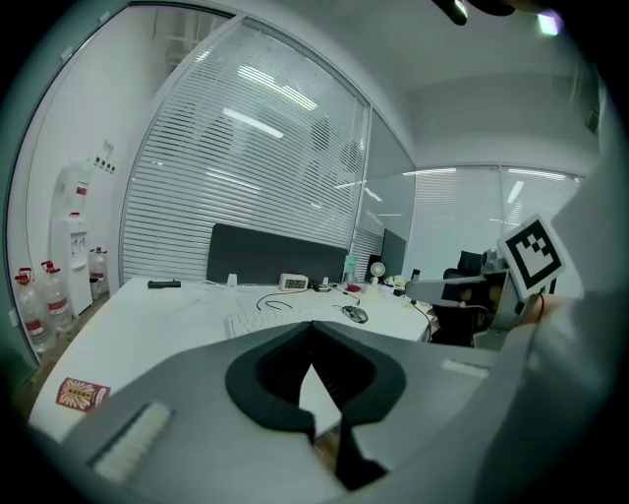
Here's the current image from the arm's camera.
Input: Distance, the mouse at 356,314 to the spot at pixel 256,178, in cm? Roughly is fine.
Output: 72
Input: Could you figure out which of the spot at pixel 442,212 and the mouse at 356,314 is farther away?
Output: spot at pixel 442,212
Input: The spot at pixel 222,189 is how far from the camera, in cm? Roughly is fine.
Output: 54
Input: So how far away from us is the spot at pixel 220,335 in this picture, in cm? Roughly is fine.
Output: 29
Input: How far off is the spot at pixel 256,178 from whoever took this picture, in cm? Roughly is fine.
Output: 62
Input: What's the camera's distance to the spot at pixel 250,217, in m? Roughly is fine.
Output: 0.63
